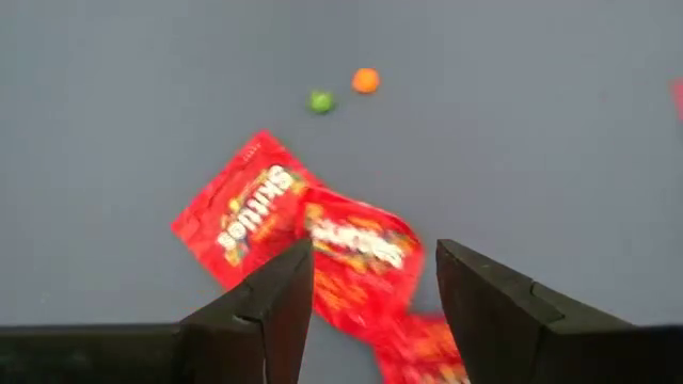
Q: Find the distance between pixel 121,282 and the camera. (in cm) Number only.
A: 20.7
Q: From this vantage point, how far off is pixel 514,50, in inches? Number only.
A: 8.7
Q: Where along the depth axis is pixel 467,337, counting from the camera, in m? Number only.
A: 0.083
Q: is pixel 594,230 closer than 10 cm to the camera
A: Nope.
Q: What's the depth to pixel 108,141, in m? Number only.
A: 0.229
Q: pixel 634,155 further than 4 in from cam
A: Yep.
